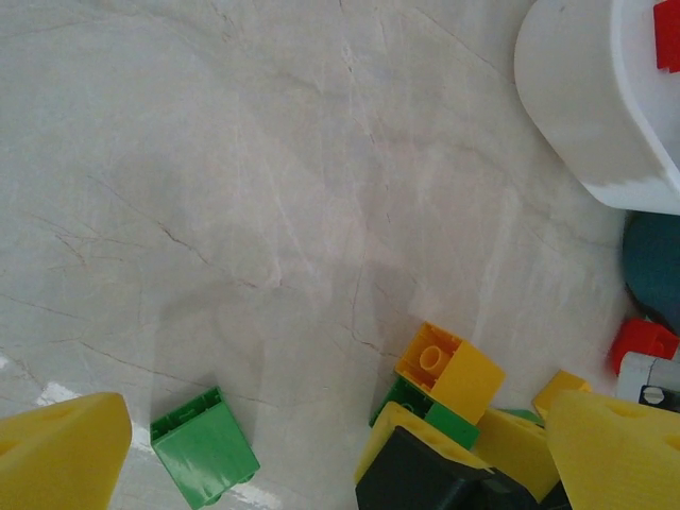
Tell me how far into the scene pixel (307, 427) sits, measured from the camera. Measure in m.
Answer: approximately 0.206m
Tell me how far into the scene pixel (62, 378) sits, measured from the camera. Measure in m.
Answer: approximately 0.158m
Tell me how far into the scene pixel (31, 340) sits, measured from the camera. Measure in m.
Answer: approximately 0.152m
Tell me how far into the scene pixel (396, 322) sits, measured from the camera. Measure in m.
Answer: approximately 0.219m
